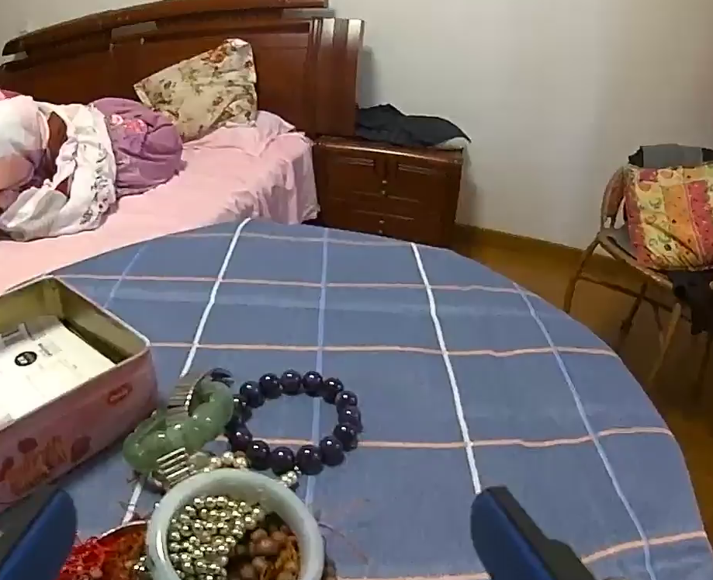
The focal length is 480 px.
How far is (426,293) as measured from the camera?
1.364 feet

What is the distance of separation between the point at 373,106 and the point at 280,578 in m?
1.994

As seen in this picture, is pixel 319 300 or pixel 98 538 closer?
pixel 98 538

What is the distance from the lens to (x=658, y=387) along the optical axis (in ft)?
4.297

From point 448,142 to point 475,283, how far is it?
142.4cm

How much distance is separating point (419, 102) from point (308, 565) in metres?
1.980

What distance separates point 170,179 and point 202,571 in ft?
4.053

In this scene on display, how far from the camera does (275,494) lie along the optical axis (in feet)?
0.615

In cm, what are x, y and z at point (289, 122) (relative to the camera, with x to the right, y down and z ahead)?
(-24.0, -65.7, 176.5)

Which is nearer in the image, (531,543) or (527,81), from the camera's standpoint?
(531,543)

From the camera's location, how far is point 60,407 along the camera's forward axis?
202mm

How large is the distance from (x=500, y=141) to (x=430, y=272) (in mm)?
1690

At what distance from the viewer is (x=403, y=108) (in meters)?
1.926

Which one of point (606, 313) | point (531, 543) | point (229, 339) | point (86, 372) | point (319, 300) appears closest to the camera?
point (531, 543)

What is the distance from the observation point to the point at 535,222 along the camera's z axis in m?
2.048

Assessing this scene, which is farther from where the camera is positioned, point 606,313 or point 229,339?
point 606,313

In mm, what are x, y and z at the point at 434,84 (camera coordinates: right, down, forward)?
(354, -861, 1854)

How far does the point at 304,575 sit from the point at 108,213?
3.353 feet

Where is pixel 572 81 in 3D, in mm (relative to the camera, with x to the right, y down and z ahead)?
(936, -890, 1728)

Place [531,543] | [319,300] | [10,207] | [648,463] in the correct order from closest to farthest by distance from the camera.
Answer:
[531,543] < [648,463] < [319,300] < [10,207]

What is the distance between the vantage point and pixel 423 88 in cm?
187.4

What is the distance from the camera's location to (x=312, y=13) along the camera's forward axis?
67.34 inches

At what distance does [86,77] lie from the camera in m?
1.796
